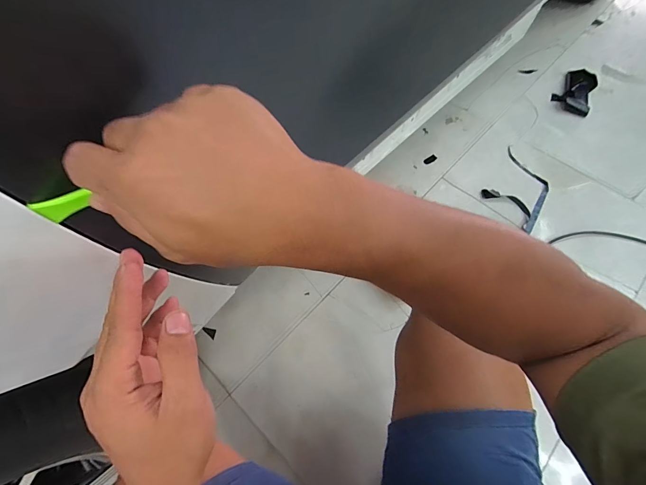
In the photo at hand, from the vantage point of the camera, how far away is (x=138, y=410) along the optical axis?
0.614 ft

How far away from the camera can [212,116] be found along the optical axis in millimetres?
151

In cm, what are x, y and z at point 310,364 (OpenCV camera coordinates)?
(-3.0, 29.2, 78.8)

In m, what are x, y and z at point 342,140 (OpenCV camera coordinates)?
(0.050, -0.261, 0.844)

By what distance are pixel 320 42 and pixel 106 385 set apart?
2.768 ft

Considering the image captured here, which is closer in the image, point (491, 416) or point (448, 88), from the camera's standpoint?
point (491, 416)

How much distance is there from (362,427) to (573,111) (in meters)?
1.276

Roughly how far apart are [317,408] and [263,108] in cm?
73.7

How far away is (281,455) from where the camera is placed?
729mm

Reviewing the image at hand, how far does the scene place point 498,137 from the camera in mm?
1121

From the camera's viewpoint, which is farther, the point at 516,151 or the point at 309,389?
the point at 516,151

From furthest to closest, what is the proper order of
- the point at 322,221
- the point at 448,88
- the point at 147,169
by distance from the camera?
the point at 448,88, the point at 322,221, the point at 147,169

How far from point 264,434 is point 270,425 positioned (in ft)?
0.073

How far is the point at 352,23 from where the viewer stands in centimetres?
74.6

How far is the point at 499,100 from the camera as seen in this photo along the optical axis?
1230 mm

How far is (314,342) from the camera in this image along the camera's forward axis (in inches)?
31.47

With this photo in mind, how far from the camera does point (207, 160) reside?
0.144m

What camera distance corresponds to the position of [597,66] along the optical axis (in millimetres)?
1379

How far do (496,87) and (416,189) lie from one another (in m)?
0.586

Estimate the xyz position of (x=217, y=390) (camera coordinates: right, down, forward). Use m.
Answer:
(-0.254, 0.356, 0.792)

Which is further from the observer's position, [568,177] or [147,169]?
[568,177]

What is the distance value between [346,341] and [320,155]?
1.603 ft

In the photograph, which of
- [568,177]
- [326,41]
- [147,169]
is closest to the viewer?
[147,169]
